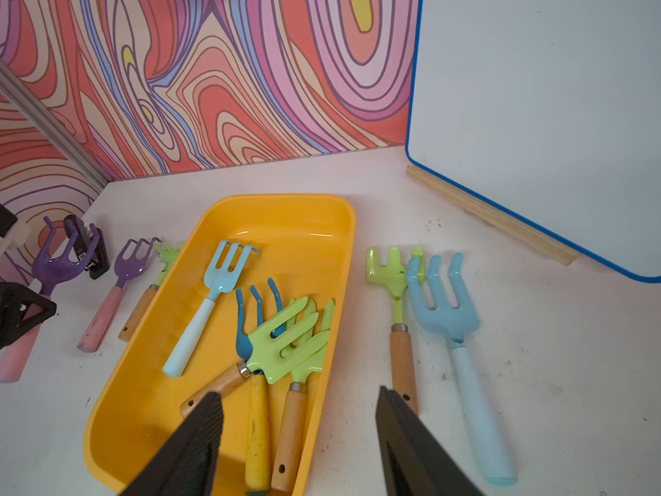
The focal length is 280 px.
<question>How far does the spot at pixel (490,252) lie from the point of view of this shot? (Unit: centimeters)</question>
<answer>roughly 37.9 cm</answer>
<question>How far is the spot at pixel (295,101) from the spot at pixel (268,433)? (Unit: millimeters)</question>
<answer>roughly 505 mm</answer>
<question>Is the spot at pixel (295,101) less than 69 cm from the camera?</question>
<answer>yes</answer>
